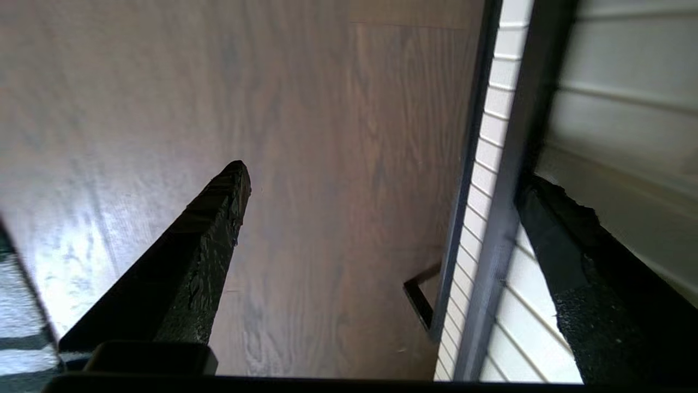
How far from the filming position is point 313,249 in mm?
448

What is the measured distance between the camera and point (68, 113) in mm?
329

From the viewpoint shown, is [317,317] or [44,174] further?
[317,317]

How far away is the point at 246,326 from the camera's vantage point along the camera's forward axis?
1.573ft

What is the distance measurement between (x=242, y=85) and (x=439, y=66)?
0.677 feet

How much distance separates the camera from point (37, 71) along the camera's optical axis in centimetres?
31.1

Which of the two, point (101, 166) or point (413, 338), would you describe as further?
point (413, 338)

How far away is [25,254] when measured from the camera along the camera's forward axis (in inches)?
14.74

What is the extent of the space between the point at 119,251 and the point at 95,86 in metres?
0.180

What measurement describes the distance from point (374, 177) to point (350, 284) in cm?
15.8

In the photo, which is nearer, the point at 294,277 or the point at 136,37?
the point at 136,37

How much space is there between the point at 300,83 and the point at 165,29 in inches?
5.05

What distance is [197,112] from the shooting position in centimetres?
35.2

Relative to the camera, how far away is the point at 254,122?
36.7 centimetres

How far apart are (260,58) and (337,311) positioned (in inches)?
13.43

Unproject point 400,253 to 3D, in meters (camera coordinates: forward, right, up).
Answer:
(0.476, 0.066, -0.075)

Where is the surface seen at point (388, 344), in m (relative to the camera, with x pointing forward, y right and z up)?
(0.548, 0.058, -0.227)

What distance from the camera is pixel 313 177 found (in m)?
0.406

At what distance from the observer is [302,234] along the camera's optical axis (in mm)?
435

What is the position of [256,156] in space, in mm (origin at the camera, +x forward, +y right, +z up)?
(383, -103, 45)

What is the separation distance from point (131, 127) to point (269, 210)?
16.2cm
